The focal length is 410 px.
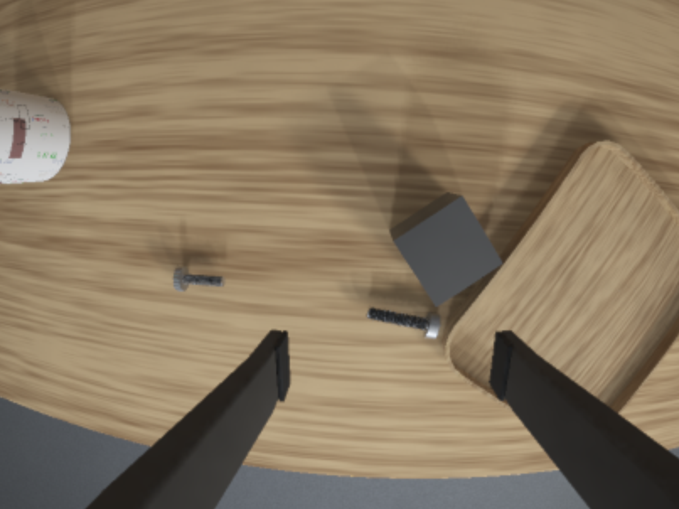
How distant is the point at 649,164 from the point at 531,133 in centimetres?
11.3

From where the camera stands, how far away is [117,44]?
27.3 cm

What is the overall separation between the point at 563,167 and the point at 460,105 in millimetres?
90

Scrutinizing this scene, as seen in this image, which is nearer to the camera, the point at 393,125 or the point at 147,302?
the point at 393,125

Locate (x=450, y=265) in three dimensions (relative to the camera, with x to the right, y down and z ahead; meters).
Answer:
(0.066, 0.007, 0.239)

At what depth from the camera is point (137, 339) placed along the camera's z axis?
1.050 feet

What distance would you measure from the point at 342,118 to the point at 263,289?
0.136 meters

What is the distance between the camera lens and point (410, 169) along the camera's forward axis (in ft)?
0.911

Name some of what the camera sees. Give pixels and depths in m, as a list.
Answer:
- bolt [408,319]: 0.286 m
- tray [588,282]: 0.280 m
- block [445,246]: 0.237 m

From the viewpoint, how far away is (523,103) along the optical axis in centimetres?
26.2

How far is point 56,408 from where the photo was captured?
0.348 meters

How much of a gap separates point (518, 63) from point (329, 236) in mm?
188

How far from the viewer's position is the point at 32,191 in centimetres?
30.3

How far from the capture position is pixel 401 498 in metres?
1.391

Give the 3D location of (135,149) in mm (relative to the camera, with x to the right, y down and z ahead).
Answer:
(-161, -81, 289)

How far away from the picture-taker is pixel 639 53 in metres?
0.243
